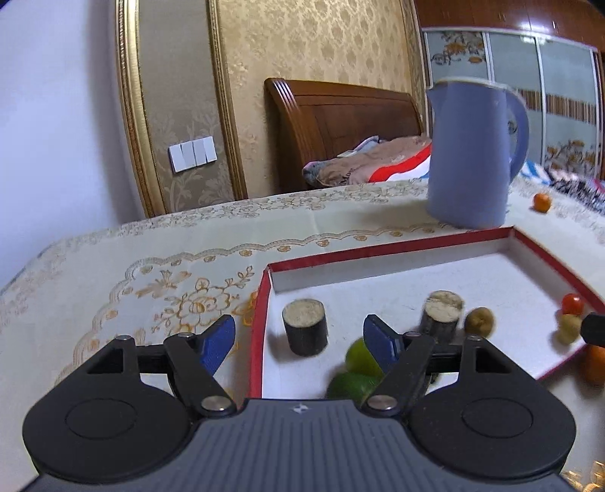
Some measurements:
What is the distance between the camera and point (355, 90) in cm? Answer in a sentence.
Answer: The camera is separated from point (355, 90) by 150.8 cm.
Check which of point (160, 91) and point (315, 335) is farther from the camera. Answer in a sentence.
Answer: Between point (160, 91) and point (315, 335), the greater distance from the camera belongs to point (160, 91).
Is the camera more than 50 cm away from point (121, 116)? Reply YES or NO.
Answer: YES
